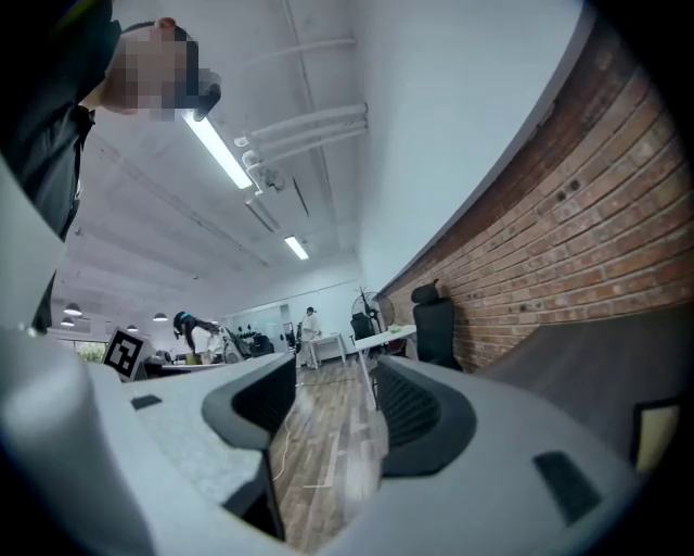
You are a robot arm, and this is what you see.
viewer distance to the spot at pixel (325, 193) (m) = 2.74
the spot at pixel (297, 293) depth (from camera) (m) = 4.61
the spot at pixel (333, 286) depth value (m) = 4.69
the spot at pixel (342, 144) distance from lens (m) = 1.78
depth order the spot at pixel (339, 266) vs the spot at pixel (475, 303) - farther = spot at pixel (339, 266)
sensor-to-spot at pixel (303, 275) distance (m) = 4.76
